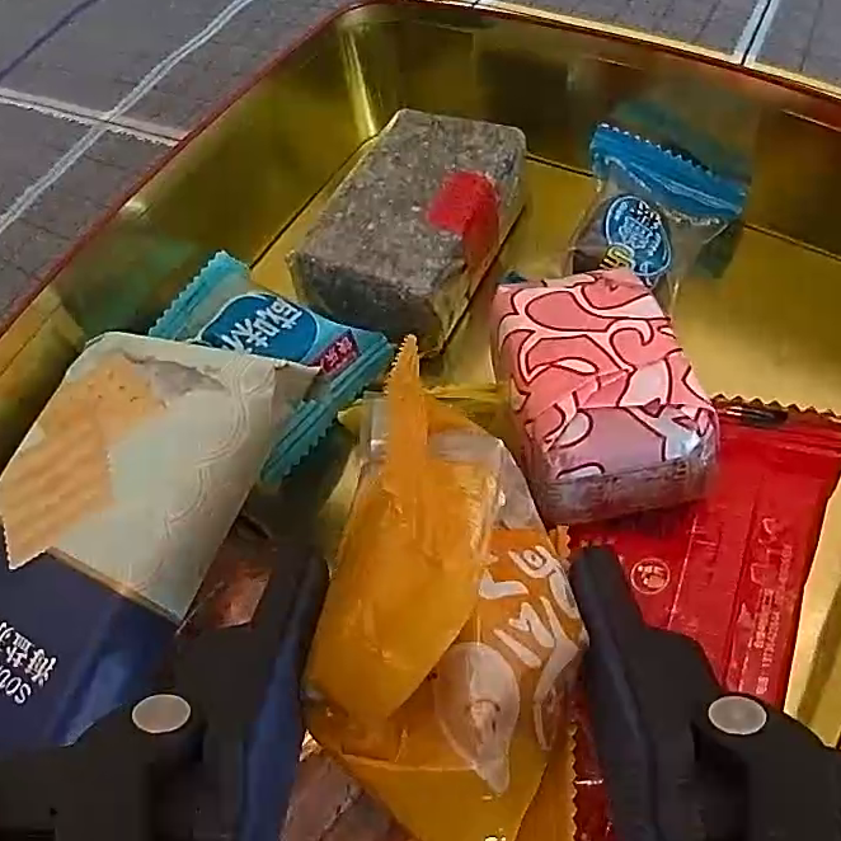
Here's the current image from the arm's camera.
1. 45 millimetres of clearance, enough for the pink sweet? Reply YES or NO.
YES.
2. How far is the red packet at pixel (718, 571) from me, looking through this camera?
Approximately 133 millimetres.
